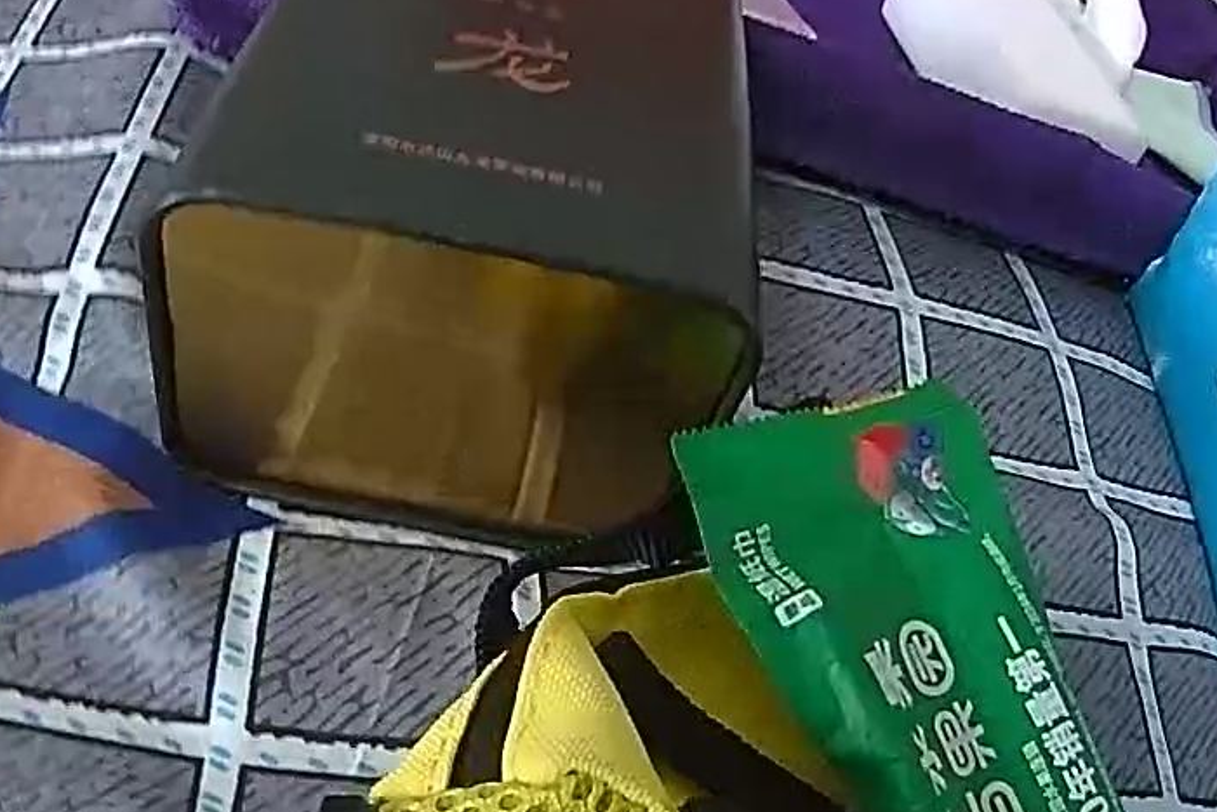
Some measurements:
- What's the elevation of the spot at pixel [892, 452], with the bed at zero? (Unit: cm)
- ~4cm.
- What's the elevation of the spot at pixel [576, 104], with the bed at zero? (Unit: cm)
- ~6cm.
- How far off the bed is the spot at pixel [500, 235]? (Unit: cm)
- ~6cm.
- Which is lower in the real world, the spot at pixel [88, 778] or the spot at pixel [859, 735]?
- The spot at pixel [88, 778].
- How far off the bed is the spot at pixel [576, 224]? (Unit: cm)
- ~6cm.
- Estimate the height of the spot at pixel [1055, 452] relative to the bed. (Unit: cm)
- ~0cm.
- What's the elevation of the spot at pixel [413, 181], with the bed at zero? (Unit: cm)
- ~6cm.
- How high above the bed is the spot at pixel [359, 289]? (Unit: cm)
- ~5cm.
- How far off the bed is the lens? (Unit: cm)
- ~14cm.
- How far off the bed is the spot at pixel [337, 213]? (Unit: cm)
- ~6cm.
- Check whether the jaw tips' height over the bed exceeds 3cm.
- No.
